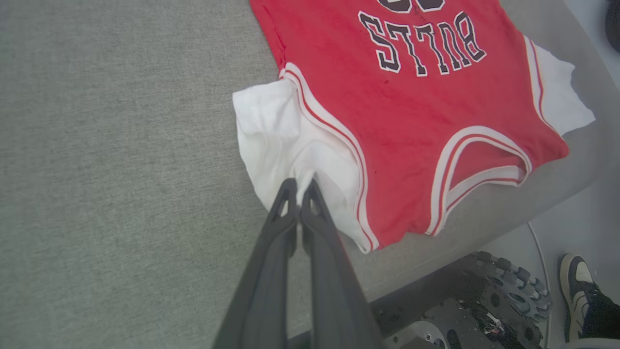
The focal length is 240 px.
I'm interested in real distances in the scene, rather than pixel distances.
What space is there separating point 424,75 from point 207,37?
0.203m

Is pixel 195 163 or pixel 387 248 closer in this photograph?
pixel 195 163

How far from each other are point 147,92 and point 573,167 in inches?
18.74

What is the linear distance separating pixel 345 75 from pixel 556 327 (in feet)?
2.789

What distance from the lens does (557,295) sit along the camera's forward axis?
57.8 centimetres

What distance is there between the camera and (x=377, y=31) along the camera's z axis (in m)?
0.234

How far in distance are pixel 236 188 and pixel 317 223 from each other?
10.7 centimetres

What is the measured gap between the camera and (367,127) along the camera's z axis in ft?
0.654

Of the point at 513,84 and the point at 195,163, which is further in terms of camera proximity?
the point at 513,84

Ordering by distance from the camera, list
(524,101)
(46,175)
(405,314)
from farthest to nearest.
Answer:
1. (405,314)
2. (524,101)
3. (46,175)

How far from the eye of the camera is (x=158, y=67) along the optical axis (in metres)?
0.171

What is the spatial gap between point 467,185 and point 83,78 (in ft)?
1.063

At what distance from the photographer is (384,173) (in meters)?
0.198

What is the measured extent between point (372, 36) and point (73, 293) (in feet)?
0.993

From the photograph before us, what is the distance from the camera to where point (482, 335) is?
1.295 ft

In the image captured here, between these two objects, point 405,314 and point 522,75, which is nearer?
point 522,75

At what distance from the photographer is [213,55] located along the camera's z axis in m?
0.184

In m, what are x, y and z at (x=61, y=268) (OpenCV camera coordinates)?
(-0.150, 0.062, 0.135)

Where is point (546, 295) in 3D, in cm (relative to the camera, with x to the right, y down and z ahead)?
(41.2, 22.2, 38.3)

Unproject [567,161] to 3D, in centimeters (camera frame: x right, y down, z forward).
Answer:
(33.2, -0.8, 28.6)

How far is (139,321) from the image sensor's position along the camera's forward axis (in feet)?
0.468

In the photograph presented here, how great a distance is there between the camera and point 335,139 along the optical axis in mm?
185

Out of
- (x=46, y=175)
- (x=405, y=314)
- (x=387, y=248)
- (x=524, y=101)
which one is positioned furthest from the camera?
(x=405, y=314)
